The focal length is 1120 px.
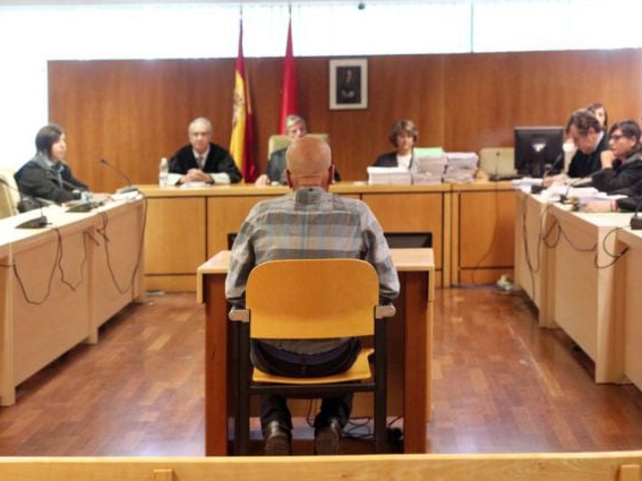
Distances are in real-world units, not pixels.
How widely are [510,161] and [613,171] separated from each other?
241cm

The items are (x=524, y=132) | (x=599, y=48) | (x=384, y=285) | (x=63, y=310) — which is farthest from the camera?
(x=599, y=48)

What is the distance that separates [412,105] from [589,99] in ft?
5.11

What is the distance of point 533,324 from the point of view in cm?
707

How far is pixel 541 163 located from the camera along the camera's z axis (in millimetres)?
9094

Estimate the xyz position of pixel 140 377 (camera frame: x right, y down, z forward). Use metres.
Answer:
(-0.92, 0.70, 5.70)

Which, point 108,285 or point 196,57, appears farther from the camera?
point 196,57

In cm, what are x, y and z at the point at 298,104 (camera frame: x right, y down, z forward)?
(-21, -123, 1017)

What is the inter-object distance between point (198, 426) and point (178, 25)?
717 cm

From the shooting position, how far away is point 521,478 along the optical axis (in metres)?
1.88

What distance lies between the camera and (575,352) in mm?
6214

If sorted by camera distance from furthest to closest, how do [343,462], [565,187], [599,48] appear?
[599,48], [565,187], [343,462]

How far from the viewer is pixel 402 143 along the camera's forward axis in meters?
8.92

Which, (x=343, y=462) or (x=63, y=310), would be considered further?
(x=63, y=310)

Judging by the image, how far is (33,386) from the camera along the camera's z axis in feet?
18.0

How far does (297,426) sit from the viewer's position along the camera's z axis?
4698 millimetres

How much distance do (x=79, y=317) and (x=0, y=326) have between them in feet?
4.29

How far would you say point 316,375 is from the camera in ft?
11.6

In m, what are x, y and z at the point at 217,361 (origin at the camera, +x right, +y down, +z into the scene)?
(-0.37, 0.44, 4.05)

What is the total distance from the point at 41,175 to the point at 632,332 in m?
4.17

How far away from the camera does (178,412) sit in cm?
500

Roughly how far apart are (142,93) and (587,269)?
5.51m
